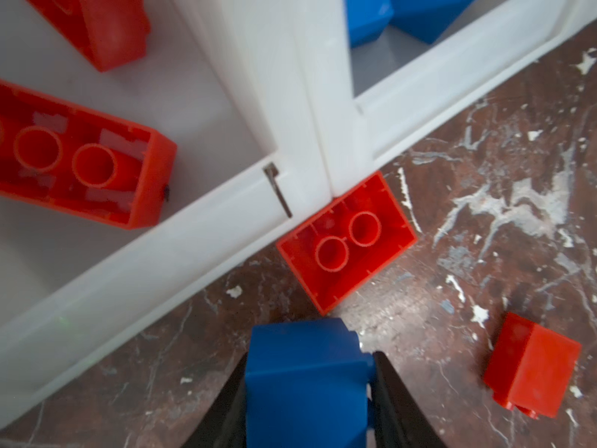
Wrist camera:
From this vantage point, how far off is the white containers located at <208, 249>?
7.4 cm or so.
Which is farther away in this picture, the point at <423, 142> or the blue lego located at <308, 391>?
The point at <423, 142> is further.
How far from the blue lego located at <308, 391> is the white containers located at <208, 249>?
They're about 5.1 cm apart.
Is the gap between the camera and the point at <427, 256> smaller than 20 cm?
yep
